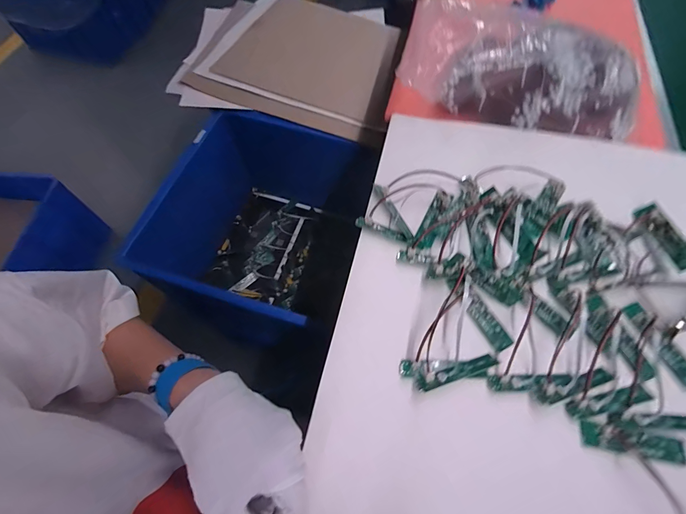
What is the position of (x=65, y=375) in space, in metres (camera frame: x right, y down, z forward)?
(-0.182, 0.078, 0.215)

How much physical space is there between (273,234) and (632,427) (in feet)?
2.555

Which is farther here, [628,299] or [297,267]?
[297,267]

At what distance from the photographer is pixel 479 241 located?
0.380m

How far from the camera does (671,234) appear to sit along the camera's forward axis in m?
0.363

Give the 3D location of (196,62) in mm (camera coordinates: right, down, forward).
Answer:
(-358, -475, 800)

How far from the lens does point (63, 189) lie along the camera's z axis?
108.2 cm

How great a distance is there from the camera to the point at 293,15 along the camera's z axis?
88.4 cm

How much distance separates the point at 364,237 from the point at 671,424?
1.101ft

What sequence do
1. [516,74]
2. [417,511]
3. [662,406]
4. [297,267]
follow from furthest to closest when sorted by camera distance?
[297,267]
[516,74]
[662,406]
[417,511]

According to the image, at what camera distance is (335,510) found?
279mm

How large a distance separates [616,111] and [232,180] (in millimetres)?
821

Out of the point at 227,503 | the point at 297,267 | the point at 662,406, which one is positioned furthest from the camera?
the point at 297,267

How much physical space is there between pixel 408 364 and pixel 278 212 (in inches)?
26.56

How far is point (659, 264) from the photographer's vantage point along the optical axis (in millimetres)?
360

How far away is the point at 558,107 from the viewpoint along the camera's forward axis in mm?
410

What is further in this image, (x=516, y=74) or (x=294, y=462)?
(x=516, y=74)

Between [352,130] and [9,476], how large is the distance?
705 millimetres

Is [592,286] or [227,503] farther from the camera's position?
[592,286]

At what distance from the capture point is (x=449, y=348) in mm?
330

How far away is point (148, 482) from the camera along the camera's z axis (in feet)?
0.854

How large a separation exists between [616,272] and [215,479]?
43.2cm

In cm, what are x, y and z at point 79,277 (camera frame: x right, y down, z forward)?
(-21.0, 1.6, 26.1)
